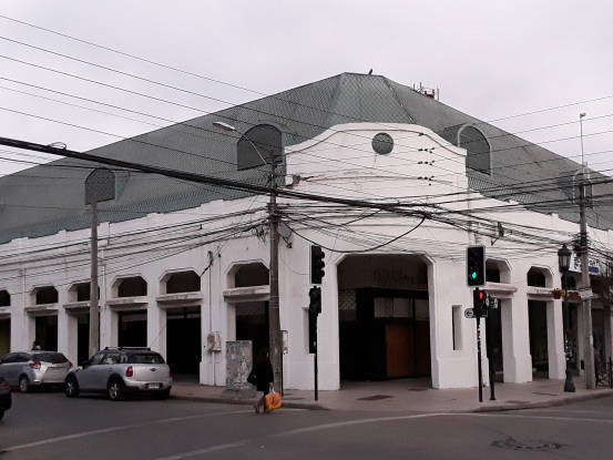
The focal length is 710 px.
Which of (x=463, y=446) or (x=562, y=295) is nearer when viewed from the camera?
(x=463, y=446)

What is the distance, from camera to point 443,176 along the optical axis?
25.1 meters

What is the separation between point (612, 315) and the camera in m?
33.3

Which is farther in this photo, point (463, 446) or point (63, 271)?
point (63, 271)

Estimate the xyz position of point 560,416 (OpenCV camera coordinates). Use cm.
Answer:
(599, 439, 1619)

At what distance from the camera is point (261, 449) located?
1181 centimetres

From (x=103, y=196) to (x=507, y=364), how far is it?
2008 centimetres

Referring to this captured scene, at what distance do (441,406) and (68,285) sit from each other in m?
20.2

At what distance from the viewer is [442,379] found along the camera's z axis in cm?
2357

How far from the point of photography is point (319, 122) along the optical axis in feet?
87.1

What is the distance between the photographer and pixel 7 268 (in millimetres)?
36403

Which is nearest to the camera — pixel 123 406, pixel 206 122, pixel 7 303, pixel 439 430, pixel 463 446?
pixel 463 446

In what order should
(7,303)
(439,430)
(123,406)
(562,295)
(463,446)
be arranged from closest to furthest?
(463,446)
(439,430)
(123,406)
(562,295)
(7,303)

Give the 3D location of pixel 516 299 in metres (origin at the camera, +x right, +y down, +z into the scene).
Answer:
(7.98, 2.65, 26.47)

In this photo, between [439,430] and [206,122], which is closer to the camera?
[439,430]

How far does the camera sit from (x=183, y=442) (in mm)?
12959

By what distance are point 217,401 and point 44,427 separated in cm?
621

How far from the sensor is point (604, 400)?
21068mm

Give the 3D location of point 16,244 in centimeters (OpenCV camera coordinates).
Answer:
(-1451, 75, 3632)

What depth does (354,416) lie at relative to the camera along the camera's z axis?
668 inches

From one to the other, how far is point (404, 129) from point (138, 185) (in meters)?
14.0

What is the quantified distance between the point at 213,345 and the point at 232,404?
5298 millimetres

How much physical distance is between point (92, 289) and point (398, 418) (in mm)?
14672
